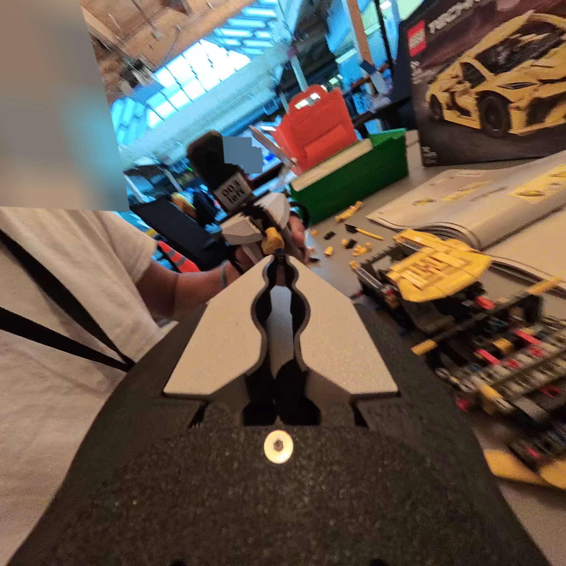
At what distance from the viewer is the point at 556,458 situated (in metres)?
0.123

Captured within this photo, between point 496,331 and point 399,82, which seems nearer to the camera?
point 496,331

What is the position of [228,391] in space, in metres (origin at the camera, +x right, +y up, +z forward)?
(-0.015, -0.030, 0.065)

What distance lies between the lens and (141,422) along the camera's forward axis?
0.188 feet

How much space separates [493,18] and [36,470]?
71.5 cm

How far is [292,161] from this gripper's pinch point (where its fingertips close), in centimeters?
99.3

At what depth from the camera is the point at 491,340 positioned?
0.172 m

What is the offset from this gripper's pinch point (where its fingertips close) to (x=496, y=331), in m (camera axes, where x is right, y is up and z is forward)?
(0.154, -0.050, 0.018)

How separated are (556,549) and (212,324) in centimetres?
19.3

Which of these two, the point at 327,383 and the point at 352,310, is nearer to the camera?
the point at 327,383

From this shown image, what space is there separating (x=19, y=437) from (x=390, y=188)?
2.274 feet

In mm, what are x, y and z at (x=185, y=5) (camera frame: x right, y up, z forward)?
(-1442, 4115, 3525)

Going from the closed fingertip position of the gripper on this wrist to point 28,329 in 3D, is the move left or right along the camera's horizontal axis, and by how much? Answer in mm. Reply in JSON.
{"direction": "left", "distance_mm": 208}

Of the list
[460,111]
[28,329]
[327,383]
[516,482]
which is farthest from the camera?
[460,111]

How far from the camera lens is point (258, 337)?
8.0 centimetres

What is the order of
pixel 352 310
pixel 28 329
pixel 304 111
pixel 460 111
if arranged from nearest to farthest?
pixel 352 310, pixel 28 329, pixel 460 111, pixel 304 111

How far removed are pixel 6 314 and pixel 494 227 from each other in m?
0.463

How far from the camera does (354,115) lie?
4150 millimetres

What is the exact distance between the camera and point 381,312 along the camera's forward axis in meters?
0.280

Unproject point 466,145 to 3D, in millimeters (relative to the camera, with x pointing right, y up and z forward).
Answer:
(352, 263, 456)

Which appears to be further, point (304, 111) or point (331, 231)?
point (304, 111)

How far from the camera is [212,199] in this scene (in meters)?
4.554

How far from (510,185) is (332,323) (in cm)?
36.2

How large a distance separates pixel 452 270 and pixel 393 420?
179 millimetres

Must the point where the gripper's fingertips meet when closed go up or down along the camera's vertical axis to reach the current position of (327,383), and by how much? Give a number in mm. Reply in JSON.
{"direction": "down", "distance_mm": 43}

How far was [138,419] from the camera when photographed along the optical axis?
0.058m

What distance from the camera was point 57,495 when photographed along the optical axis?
47 mm
